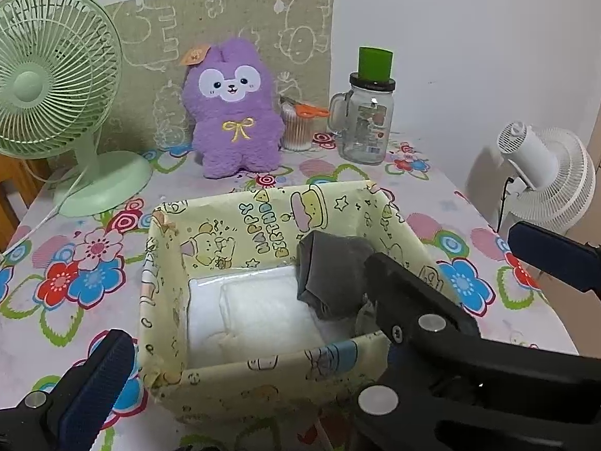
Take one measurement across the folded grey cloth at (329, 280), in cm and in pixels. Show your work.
Real size ≈ 7.2 cm
Endpoints: (323, 319), (338, 235)
Apparent size = √((338 - 323)² + (319 - 235)²) = 85 px
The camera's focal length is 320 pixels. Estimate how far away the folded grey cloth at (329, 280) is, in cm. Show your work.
Distance = focal length × real size / apparent size = 320 × 7.2 / 85 = 27.1 cm
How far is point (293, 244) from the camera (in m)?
0.294
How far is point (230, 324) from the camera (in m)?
0.248
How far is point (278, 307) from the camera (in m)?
0.259
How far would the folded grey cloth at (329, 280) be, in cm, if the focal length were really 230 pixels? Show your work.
Distance = focal length × real size / apparent size = 230 × 7.2 / 85 = 19.5 cm
